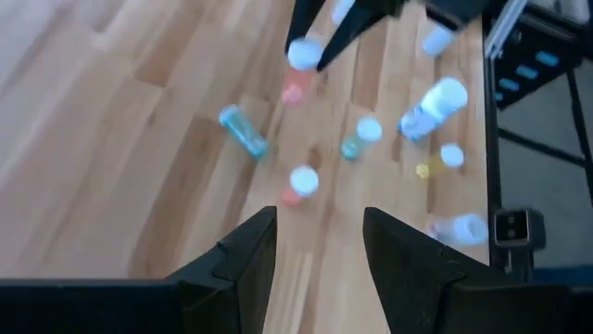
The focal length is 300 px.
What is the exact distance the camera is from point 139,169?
31.5 centimetres

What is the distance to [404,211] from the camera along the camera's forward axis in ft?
1.24

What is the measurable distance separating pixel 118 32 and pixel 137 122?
0.420 feet

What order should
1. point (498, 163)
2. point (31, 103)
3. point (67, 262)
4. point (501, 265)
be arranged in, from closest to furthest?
1. point (67, 262)
2. point (31, 103)
3. point (501, 265)
4. point (498, 163)

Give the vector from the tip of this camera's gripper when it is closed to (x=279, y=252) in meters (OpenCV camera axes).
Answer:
(-0.031, 0.070, 0.213)

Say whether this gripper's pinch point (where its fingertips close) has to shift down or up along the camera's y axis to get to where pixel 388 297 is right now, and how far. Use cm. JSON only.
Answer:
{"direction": "down", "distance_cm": 1.7}

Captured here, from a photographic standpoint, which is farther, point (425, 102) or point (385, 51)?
point (385, 51)

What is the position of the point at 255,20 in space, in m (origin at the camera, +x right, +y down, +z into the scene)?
(-0.062, -0.211, 0.425)

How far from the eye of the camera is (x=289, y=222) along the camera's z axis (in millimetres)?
336

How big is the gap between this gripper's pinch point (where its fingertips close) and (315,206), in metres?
0.24

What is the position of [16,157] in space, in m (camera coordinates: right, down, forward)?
(-0.275, -0.012, 0.290)

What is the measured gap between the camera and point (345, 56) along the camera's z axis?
0.44 meters

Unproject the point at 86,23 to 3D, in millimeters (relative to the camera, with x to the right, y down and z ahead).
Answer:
(-256, -176, 358)

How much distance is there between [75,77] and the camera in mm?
332

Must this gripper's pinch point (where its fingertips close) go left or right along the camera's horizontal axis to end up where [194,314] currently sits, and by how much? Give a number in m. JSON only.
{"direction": "left", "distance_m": 0.024}

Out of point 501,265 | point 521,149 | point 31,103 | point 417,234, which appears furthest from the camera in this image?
point 521,149

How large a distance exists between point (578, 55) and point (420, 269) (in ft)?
2.60

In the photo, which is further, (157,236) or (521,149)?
(521,149)

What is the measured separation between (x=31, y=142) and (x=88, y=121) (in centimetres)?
5.3

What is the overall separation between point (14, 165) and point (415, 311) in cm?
37.4

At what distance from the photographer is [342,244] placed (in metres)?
0.34

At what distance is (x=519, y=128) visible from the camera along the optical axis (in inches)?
69.56

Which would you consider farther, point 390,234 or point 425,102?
point 425,102

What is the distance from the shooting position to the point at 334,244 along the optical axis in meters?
0.34

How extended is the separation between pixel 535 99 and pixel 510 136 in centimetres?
43.2

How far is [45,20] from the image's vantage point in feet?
1.14

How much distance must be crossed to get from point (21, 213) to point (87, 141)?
0.09m
